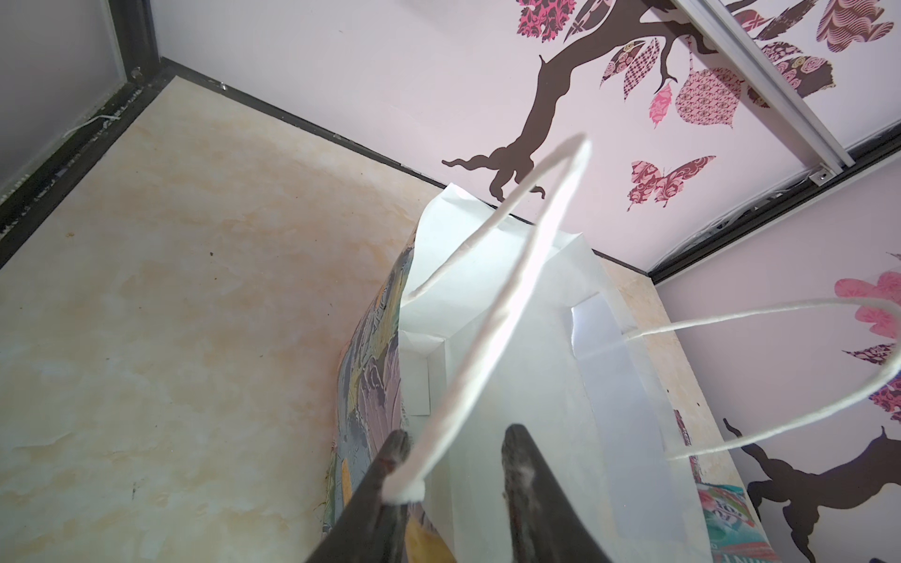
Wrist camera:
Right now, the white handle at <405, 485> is two centimetres from the gripper tips.
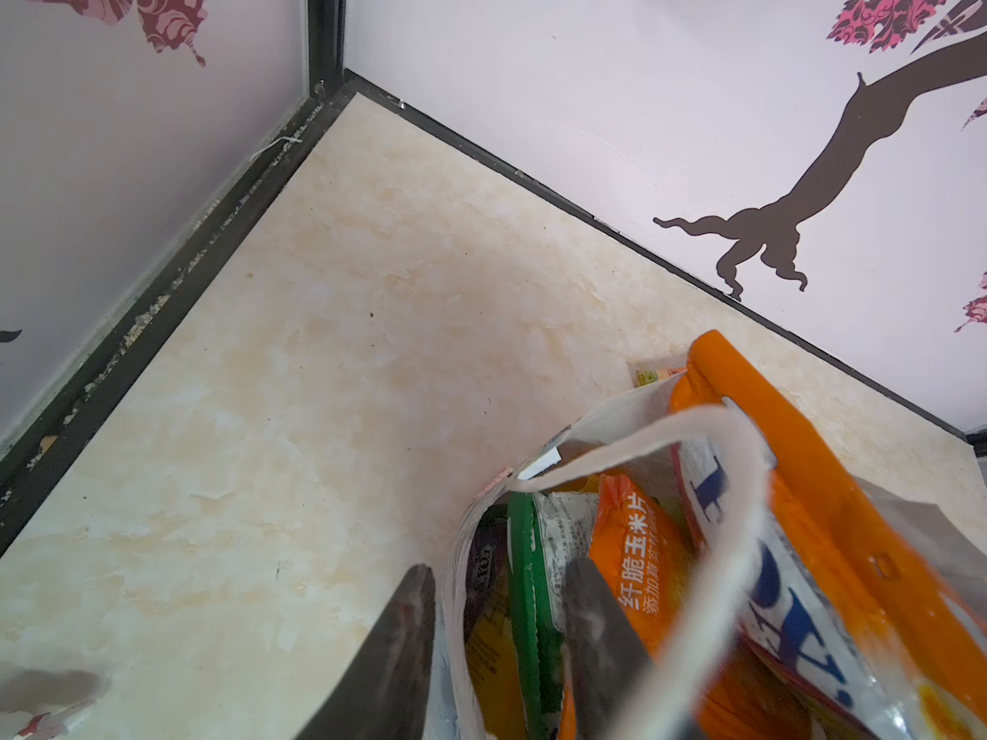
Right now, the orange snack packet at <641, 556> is eleven centimetres from the gripper tips.
